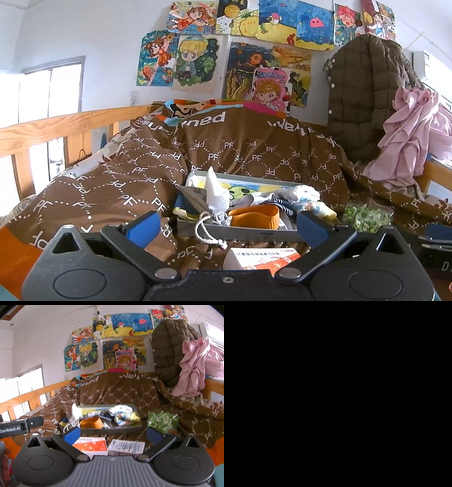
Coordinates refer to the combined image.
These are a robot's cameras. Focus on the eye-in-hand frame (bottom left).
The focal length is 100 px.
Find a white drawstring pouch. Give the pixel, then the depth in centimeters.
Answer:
(75, 415), 42.5 centimeters

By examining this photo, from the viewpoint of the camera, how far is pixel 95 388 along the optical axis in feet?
2.523

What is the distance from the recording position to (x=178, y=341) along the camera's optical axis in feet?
1.893

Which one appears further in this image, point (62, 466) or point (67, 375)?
point (67, 375)

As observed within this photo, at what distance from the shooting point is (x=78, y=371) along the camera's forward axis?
4.281 ft

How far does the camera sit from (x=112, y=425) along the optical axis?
1.420 feet

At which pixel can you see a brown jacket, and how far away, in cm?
(168, 351), 71.5 cm

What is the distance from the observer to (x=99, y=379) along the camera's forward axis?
0.840m

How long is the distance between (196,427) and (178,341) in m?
0.661

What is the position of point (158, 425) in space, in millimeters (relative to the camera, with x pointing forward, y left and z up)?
(348, -167, -83)

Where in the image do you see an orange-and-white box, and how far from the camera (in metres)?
(91,445), 0.300 metres

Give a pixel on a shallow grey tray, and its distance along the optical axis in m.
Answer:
(112, 430), 0.395 m

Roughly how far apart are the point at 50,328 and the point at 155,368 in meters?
1.696

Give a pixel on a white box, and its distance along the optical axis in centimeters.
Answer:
(126, 446), 30.7 centimeters

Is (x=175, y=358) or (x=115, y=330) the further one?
(x=115, y=330)

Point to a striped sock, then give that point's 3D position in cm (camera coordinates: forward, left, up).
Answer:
(104, 418), at (41.5, 3.4, -6.4)

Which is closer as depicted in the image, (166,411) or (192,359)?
(166,411)

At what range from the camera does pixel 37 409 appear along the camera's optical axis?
55.7 cm

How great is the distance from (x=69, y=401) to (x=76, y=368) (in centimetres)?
80.4

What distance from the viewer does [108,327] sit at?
3.529 ft

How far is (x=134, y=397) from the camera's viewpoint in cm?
68.2

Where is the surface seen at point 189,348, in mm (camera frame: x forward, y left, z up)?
(462, -483, 342)

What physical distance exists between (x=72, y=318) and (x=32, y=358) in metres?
1.020
